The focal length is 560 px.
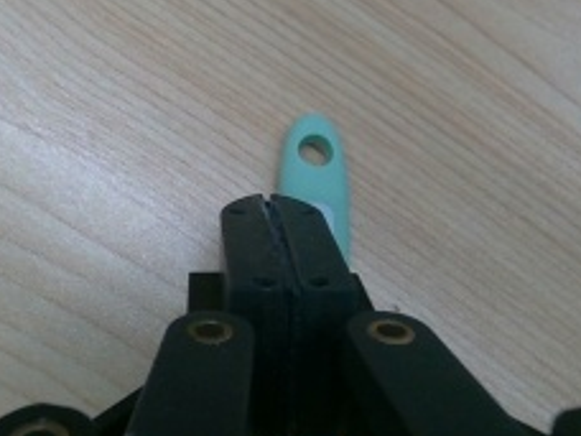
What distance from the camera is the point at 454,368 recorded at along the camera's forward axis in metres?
0.067

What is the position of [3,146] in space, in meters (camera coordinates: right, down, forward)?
(-0.062, -0.015, 0.113)

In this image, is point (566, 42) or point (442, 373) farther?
point (566, 42)

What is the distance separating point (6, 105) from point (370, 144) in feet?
0.271

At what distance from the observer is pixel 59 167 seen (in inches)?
4.51

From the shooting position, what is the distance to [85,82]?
120mm

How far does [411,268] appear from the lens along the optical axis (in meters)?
0.125

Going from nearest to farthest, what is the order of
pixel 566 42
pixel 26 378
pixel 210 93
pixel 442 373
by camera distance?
pixel 442 373
pixel 26 378
pixel 210 93
pixel 566 42

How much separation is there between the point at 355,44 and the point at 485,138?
3.8 centimetres

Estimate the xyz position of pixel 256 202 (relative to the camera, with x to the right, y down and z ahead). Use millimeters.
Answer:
(-8, -3, 117)

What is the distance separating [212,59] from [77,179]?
1.65 inches

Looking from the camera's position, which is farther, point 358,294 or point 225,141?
point 225,141

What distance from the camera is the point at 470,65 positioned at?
0.462 ft

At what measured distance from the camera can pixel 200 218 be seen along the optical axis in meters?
0.118

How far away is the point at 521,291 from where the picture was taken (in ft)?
0.424

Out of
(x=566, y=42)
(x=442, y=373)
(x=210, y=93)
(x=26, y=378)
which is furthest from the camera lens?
(x=566, y=42)

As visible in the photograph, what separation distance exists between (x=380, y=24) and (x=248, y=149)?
0.047 metres

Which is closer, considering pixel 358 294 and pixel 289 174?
pixel 358 294

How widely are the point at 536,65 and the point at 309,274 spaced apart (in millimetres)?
99

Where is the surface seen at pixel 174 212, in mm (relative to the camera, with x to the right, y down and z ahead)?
(-25, -1, 117)

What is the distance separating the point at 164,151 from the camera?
120mm

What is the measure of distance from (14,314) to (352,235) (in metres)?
0.073

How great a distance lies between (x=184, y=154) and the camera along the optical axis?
121 mm
